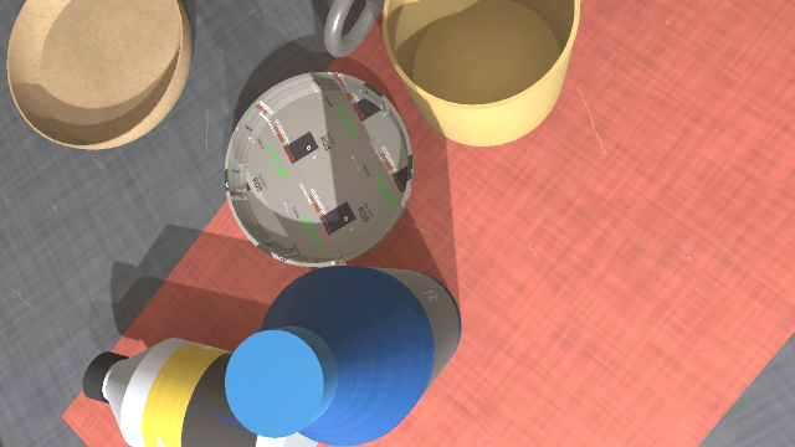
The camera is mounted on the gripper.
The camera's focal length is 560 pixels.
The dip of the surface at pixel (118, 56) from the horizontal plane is 0°.
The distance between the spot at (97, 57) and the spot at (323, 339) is 0.353 m.
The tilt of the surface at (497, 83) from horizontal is 0°.
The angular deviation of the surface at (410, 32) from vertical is 0°.
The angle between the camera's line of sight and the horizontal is 77°.
